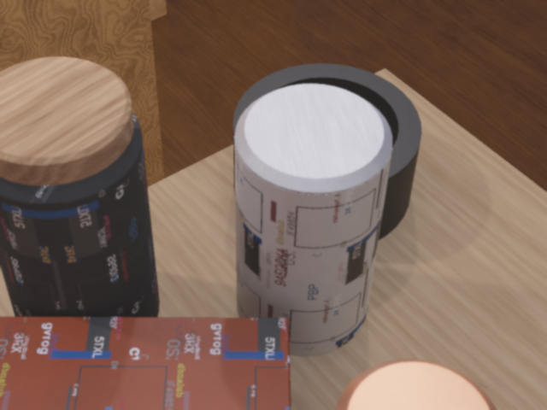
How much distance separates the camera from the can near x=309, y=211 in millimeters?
Somewhere near 391 mm.
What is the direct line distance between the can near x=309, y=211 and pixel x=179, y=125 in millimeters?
My estimate is 1431 mm.
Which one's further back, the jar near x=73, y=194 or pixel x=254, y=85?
My answer is pixel x=254, y=85.
